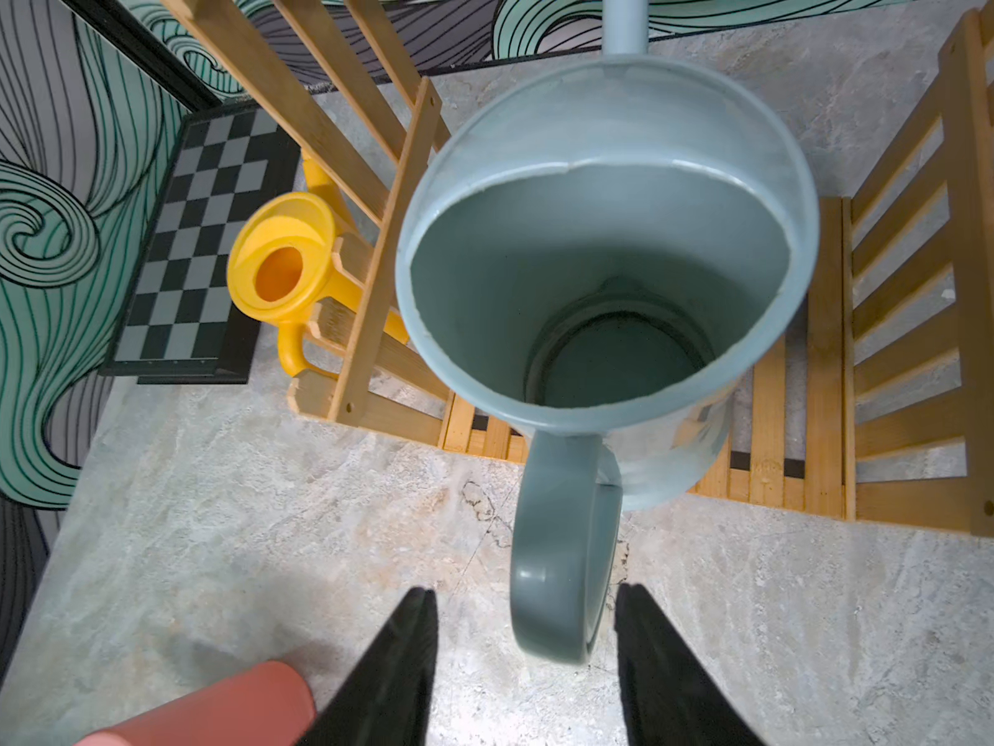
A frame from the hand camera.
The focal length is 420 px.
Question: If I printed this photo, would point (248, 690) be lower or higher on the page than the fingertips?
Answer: Point (248, 690) is lower in the photo.

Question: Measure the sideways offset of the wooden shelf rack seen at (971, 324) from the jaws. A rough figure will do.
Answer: Compared with the fingertips, the wooden shelf rack seen at (971, 324) sits off to the side by 18 centimetres to the right.

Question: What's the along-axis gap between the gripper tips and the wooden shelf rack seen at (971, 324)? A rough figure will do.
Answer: The approach depth from the fingertips to the wooden shelf rack seen at (971, 324) is about 10 centimetres.

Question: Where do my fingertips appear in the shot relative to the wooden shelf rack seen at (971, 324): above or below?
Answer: The fingertips appear below the wooden shelf rack seen at (971, 324) in the shot.

